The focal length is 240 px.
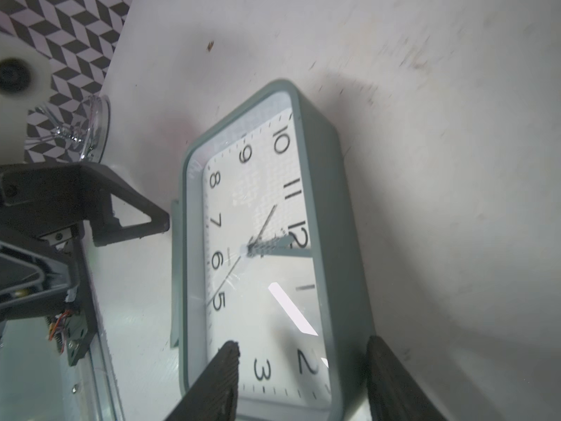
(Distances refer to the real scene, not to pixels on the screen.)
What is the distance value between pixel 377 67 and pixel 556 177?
9.2 cm

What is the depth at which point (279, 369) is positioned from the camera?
0.344ft

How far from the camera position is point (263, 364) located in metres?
0.111

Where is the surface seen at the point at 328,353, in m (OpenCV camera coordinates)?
(0.016, 0.046, 0.079)

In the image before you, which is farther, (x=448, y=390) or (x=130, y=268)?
(x=130, y=268)

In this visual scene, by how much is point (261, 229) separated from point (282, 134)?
4.8cm

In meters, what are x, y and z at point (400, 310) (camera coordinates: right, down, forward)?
(0.055, 0.043, 0.107)

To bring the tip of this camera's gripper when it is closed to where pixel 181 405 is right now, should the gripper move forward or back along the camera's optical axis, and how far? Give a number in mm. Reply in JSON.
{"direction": "back", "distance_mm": 32}

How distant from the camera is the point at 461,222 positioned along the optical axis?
9.8cm

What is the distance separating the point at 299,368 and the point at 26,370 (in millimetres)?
547

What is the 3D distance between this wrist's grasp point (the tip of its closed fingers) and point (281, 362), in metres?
0.017

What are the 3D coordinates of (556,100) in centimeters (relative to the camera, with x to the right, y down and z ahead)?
(10.5, -3.9, 8.9)

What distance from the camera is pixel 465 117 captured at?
0.104 meters

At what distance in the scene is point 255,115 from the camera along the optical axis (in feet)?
0.431

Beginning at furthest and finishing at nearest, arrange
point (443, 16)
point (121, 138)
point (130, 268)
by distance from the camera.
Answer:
point (121, 138)
point (130, 268)
point (443, 16)

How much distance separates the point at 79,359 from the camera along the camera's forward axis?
0.941 feet

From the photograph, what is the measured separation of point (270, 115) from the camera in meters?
0.129

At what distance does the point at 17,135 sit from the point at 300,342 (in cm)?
22.2

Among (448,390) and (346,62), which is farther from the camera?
(346,62)

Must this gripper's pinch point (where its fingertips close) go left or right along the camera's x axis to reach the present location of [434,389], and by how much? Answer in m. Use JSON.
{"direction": "right", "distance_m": 0.057}

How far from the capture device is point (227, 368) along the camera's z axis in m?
0.081

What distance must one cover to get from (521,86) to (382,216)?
0.072 m

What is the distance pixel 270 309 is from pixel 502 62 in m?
0.144

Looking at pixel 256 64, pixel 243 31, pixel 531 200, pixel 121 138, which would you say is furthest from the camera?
pixel 121 138

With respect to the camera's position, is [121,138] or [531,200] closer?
[531,200]

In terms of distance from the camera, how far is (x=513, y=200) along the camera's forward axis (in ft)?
0.295

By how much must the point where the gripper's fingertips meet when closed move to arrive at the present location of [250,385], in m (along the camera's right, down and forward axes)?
(-0.021, 0.026, 0.019)
